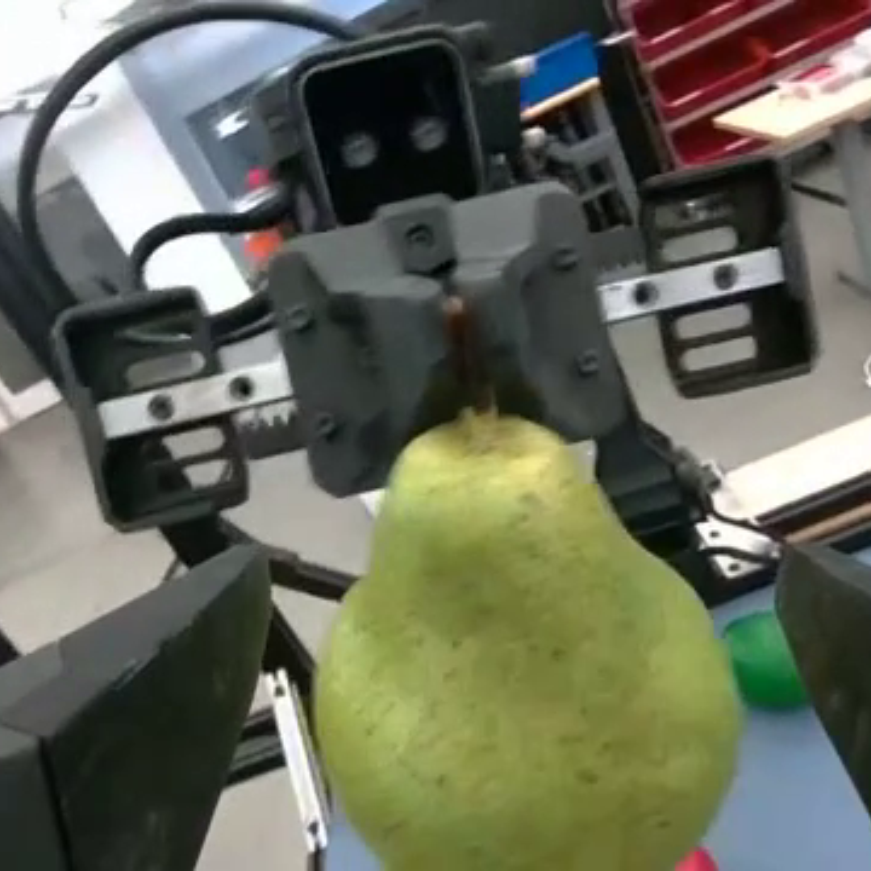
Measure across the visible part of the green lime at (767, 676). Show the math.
Real size ≈ 6.6 cm
Edges: (745, 619), (780, 709)
Size in the image = √((780 − 745)² + (709 − 619)²) = 97 px
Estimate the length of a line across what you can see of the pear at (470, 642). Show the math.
Real size ≈ 7.1 cm
Edges: (327, 642), (719, 642)
Size in the image = 719 − 327 = 392 px
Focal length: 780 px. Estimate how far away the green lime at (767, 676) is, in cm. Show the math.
Distance from the camera = focal length × real size ÷ size in the image = 780 × 6.6 ÷ 97 = 53.1 cm
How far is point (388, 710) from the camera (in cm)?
13.2
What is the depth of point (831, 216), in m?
3.683
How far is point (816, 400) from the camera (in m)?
2.454
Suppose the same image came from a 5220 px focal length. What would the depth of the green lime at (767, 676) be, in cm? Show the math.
Distance from the camera = focal length × real size ÷ size in the image = 5220 × 6.6 ÷ 97 = 355.2 cm
